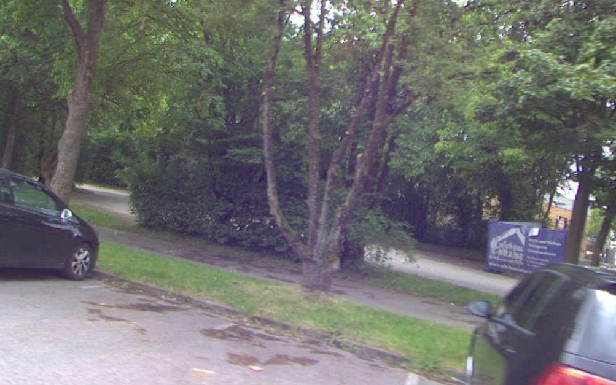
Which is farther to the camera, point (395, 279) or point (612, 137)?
point (395, 279)

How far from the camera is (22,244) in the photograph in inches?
334

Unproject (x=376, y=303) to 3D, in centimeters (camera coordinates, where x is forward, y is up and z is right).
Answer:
(1191, -211, 137)

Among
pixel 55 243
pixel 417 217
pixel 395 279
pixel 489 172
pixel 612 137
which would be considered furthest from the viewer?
pixel 417 217

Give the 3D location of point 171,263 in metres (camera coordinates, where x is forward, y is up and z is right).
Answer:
(12.28, -1.37, -2.72)

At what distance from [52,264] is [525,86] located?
8652 mm

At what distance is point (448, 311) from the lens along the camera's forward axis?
12.1 meters

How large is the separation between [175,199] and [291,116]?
17.3ft

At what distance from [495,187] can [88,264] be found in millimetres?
18225

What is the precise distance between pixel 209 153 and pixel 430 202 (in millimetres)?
19099

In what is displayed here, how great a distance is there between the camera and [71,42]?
565 inches

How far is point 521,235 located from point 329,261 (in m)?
14.3

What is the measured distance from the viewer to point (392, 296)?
1307 centimetres

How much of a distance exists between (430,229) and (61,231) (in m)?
27.1

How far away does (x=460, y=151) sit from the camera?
26.8m

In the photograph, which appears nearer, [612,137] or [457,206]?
[612,137]

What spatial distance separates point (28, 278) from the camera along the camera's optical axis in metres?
9.23

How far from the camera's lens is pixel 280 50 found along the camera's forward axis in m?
9.22

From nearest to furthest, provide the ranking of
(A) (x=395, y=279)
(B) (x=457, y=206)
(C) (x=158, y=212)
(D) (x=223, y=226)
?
(A) (x=395, y=279) → (D) (x=223, y=226) → (C) (x=158, y=212) → (B) (x=457, y=206)

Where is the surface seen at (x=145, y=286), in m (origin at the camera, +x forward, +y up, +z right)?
(10.09, -1.49, -2.67)

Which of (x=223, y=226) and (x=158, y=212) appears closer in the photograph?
(x=223, y=226)

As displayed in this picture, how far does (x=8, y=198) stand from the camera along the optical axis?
27.0 ft

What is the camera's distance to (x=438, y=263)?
2459cm
